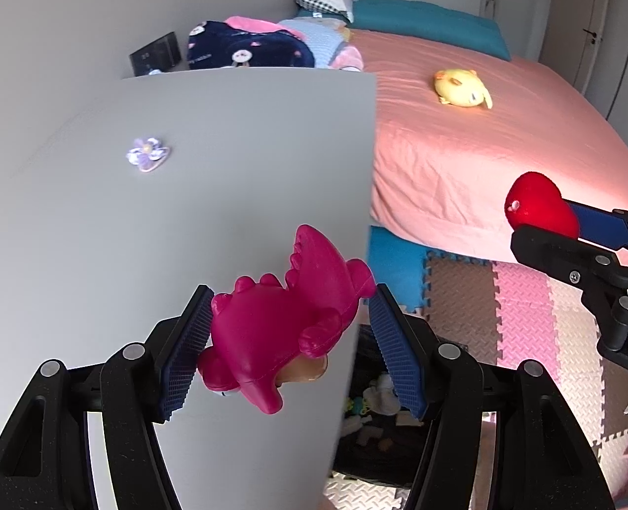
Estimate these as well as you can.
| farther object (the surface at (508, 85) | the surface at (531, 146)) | surface at (508, 85) |
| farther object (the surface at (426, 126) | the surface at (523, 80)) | surface at (523, 80) |
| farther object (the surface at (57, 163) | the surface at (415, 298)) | surface at (415, 298) |
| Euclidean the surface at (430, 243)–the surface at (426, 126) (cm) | 40.8 |
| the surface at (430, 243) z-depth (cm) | 101.8 |
